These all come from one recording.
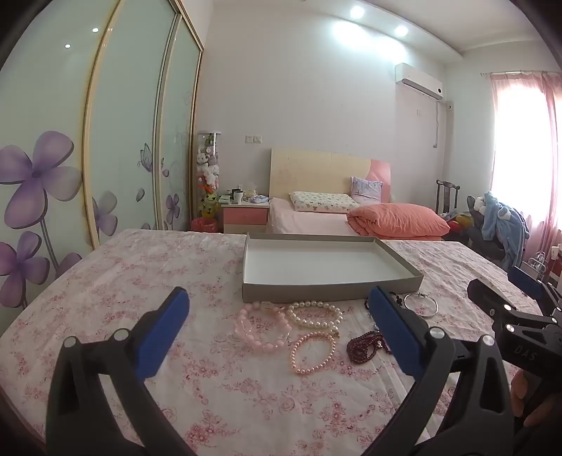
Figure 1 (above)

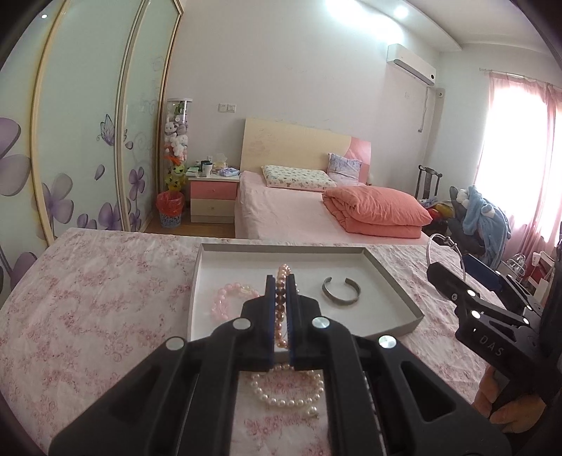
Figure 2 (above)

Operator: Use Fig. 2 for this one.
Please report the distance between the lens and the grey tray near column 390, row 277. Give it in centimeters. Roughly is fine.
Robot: 35
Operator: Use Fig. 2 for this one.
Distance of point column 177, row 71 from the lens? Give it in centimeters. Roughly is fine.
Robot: 153
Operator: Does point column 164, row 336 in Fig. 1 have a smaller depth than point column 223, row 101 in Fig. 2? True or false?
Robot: True
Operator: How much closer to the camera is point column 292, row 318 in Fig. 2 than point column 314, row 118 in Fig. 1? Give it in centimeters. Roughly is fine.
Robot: 209
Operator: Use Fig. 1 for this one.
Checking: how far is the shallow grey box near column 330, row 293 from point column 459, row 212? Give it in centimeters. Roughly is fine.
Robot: 283
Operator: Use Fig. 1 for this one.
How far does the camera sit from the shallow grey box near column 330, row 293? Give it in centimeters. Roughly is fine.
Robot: 31
